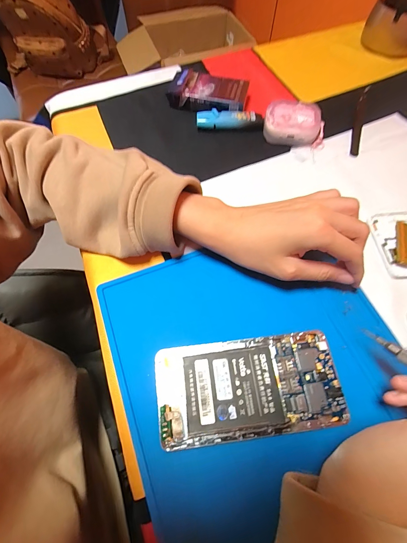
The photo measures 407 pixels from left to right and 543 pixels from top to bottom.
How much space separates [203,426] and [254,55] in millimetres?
495

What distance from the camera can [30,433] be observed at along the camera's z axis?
0.277 meters

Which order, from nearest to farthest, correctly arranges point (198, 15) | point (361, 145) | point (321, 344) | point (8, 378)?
point (321, 344)
point (8, 378)
point (361, 145)
point (198, 15)

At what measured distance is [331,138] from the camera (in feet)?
1.095

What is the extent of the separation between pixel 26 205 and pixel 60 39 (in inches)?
34.04

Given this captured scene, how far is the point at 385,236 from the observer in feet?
0.889

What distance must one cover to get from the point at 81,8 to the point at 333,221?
1.312 meters

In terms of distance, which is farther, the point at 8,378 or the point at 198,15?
the point at 198,15

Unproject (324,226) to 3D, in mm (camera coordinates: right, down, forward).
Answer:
(89, -33, 195)

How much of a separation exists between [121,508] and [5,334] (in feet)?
0.872

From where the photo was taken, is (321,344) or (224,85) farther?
(224,85)

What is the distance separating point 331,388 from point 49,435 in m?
0.297

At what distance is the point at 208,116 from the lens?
0.336 meters

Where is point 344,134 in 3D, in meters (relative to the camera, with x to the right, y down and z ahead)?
(0.178, -0.173, 0.337)

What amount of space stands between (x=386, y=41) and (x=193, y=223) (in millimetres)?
449

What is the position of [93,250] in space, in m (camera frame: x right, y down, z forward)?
(-0.108, -0.021, 0.260)

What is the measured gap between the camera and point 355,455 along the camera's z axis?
0.145 meters

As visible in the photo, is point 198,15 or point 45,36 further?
point 198,15

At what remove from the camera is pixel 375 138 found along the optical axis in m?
0.335

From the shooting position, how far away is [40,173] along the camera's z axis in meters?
0.249

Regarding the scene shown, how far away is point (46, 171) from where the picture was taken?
0.817 feet

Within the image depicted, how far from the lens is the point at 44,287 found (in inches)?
17.49

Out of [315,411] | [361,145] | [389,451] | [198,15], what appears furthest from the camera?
[198,15]
